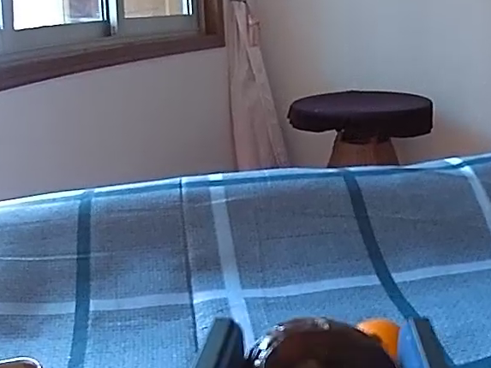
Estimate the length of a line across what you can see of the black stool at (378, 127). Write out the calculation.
Real size ≈ 54.0 cm
Edge pixels: (300, 131), (432, 125)
Size in the image = √((432 - 300)² + (131 - 125)²) = 132 px
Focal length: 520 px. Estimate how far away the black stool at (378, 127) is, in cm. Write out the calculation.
Distance = focal length · real size / size in the image = 520 · 54.0 / 132 = 212.7 cm
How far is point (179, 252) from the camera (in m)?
0.362
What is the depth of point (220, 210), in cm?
38.6
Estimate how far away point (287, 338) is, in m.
0.110
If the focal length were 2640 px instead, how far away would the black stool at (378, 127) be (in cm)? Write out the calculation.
Distance = focal length · real size / size in the image = 2640 · 54.0 / 132 = 1080.0 cm
